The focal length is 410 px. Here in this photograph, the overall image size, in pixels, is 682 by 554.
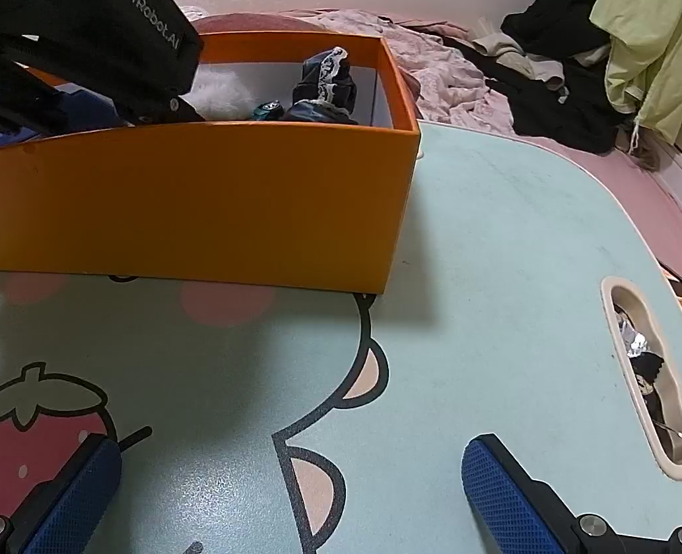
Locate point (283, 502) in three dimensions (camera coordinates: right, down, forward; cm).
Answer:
(-1.5, 6.4, 10.4)

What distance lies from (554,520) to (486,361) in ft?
0.252

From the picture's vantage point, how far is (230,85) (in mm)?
207

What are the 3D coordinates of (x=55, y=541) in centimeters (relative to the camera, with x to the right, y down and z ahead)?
(-6.2, 5.7, 5.9)

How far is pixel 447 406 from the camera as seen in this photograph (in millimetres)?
131

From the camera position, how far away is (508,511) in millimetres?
85

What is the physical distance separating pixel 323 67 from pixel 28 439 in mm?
217

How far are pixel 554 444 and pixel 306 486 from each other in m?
0.089

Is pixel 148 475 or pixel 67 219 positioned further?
pixel 67 219

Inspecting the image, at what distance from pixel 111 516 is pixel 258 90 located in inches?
8.70

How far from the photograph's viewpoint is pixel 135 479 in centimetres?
10.2

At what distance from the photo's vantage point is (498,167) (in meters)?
0.246

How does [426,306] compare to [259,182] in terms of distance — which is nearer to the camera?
[259,182]

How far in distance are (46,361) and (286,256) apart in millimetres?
103

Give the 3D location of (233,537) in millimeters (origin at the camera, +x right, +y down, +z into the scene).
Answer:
(-29, 73, 95)

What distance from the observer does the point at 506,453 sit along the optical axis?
9.9 cm

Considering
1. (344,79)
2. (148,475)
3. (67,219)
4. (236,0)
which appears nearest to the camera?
(148,475)

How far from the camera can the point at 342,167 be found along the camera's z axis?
11.9 centimetres

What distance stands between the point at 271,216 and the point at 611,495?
0.524ft

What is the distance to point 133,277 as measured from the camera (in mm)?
157

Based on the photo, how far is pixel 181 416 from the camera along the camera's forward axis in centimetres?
11.8

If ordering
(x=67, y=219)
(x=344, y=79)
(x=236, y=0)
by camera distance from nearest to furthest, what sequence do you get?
(x=67, y=219) → (x=344, y=79) → (x=236, y=0)

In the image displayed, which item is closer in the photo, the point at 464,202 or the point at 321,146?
the point at 321,146
